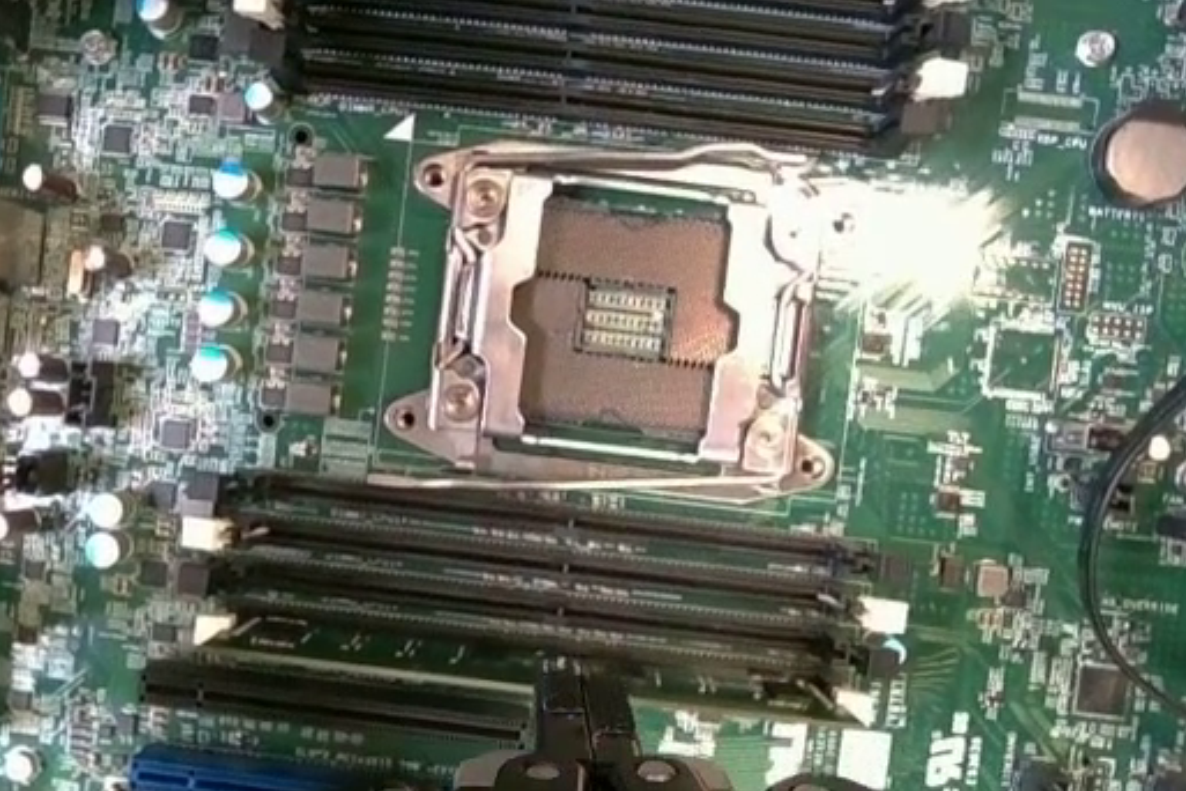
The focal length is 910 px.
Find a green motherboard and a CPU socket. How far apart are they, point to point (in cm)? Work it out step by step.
Green motherboard: pixel (1006, 311), depth ≈ 20.5 cm
CPU socket: pixel (632, 287), depth ≈ 20.7 cm
Offset in the image plane ≈ 8.5 cm
Depth offset = 20.7 − 20.5 = 0.2 cm
Total distance = √(offset in the image plane² + depth offset²) = √(8.5² + 0.2²) = 8.5 cm
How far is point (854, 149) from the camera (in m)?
0.202
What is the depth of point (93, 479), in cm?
21.4
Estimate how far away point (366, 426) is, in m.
0.211
